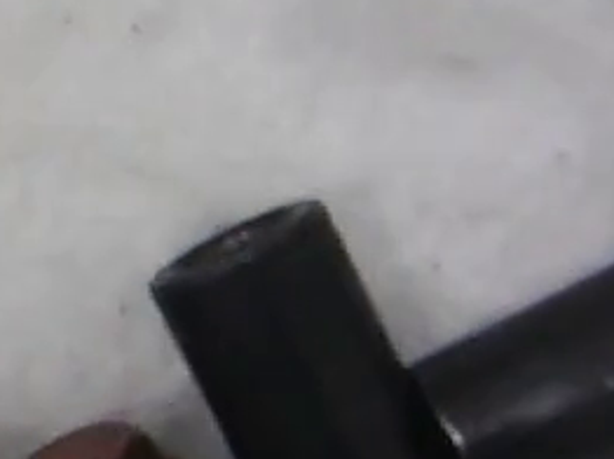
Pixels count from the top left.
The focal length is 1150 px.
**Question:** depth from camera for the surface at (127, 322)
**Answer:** About 0.107 metres.

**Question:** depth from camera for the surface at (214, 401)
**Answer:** About 0.098 metres.

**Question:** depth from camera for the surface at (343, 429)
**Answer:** About 0.095 metres.

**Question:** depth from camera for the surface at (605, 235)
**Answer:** About 0.111 metres.

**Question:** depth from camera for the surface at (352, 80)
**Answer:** About 0.106 metres.

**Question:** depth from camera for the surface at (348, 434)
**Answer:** About 0.095 metres.

